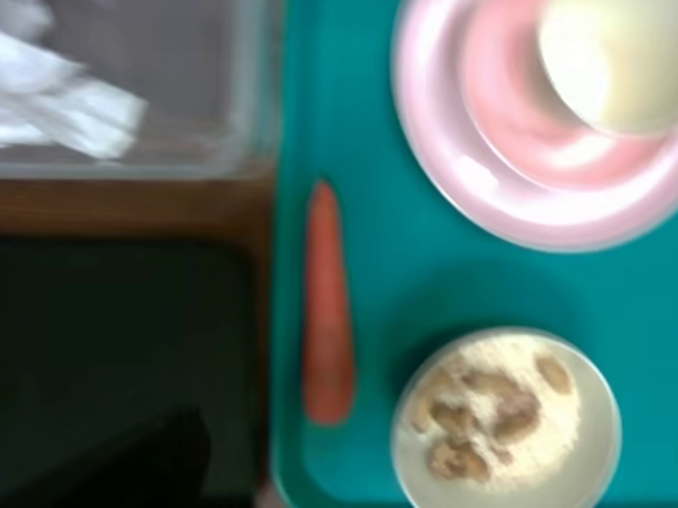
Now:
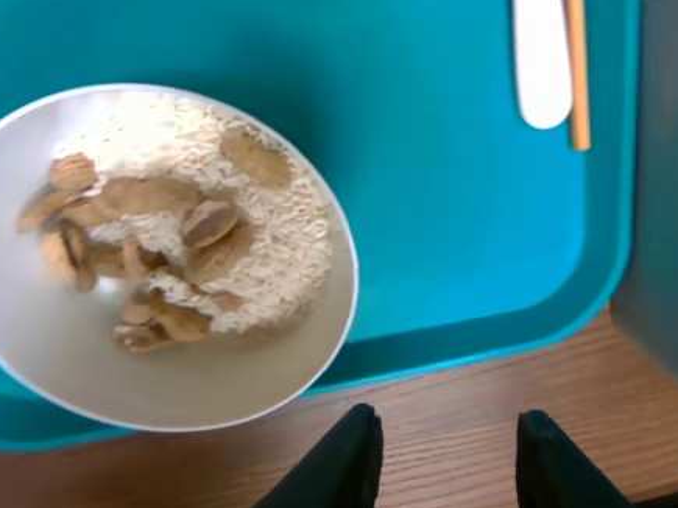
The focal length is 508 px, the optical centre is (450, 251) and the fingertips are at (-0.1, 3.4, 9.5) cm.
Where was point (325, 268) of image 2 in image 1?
[569, 448]
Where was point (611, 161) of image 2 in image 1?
out of view
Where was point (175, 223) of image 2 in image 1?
[494, 403]
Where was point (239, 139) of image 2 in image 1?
[549, 362]
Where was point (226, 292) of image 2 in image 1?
[508, 452]
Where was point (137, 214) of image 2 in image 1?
[477, 393]
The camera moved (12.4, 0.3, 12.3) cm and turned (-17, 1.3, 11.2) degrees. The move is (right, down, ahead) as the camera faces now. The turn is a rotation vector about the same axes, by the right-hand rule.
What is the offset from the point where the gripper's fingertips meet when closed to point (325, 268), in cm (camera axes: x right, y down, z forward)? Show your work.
Same point in image 1: (569, 448)
Lens distortion: small
Corrected for the turn = (569, 448) rotated by (17, -1.3, -11.2) degrees = (570, 265)
Shift in x = 570 - 325 = 245 px
Pixels from centre = 570 - 450 = 120 px
Depth = (focal length * move right - pixels from centre * move ahead) / shift = (508 * 12.4 - 120 * 12.3) / 245 = (6299.2 - 1476) / 245 = 4823.2 / 245 = 19.7 cm
Right of the camera = (x - centre x) * depth / focal length = (325 - 450) * 19.7 / 508 = -4.8 cm
Down from the camera = (y - centre y) * depth / focal length = (268 - 251) * 19.7 / 508 = 0.7 cm
From the fingertips = (right, down, depth) - fingertips = (-4.8, 0.7, 19.7) - (-0.1, 3.4, 9.5) = (-4.7, -2.7, 10.2) cm
Would the fingertips close on that exact spot? no
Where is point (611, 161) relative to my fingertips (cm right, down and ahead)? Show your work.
Same point in image 1: out of view, so can't triangulate
Estimated depth ≈ 21.0 cm
Right of the camera = (x - centre x) * depth / focal length = (611 - 450) * 21.0 / 508 = 6.7 cm
Down from the camera = (y - centre y) * depth / focal length = (161 - 251) * 21.0 / 508 = -3.7 cm
From the fingertips = (right, down, depth) - fingertips = (6.7, -3.7, 21.0) - (-0.1, 3.4, 9.5) = (6.8, -7.1, 11.5) cm
Would the fingertips close on that exact spot? no
